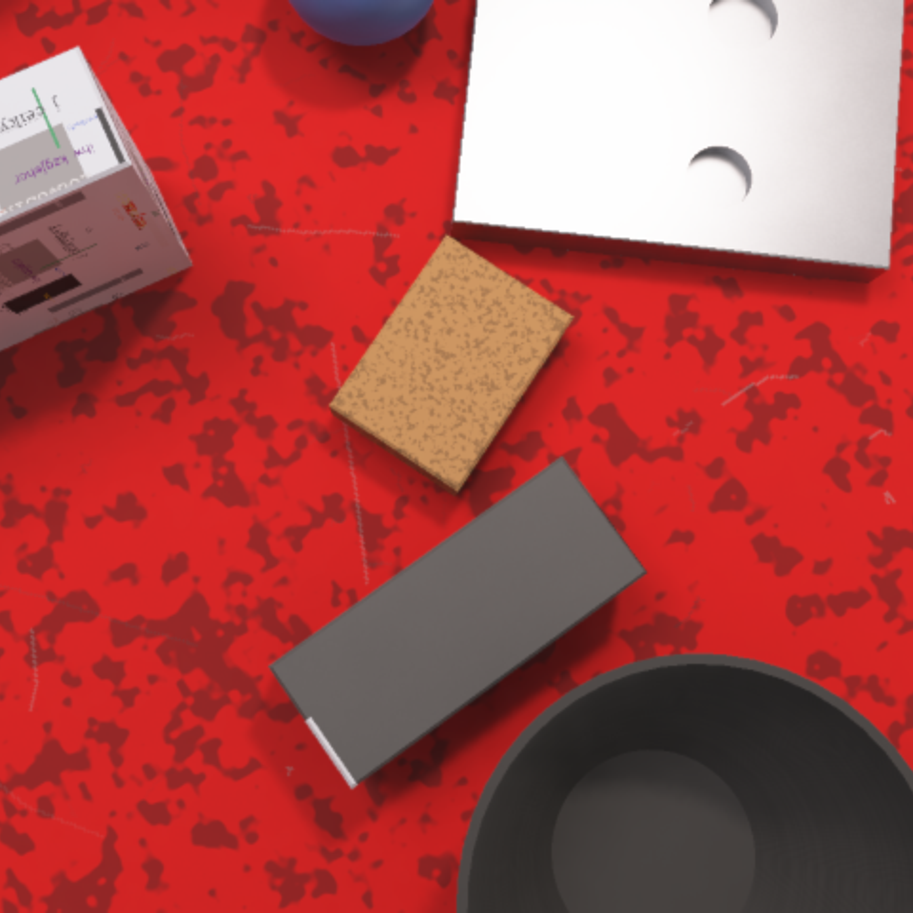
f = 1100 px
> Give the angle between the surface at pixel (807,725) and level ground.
~66 deg
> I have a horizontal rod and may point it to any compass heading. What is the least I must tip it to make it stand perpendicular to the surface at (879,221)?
~90 deg
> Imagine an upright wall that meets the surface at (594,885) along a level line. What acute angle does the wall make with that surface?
~90 deg
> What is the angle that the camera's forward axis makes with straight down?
~8 deg
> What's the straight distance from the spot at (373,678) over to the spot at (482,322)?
~3.5 inches
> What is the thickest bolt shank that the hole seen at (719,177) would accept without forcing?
~0.7 inches
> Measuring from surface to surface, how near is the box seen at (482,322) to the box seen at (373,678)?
~0.3 inches
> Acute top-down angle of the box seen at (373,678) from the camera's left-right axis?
~36 deg
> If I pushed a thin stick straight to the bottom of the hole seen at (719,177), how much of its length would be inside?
~0.2 inches
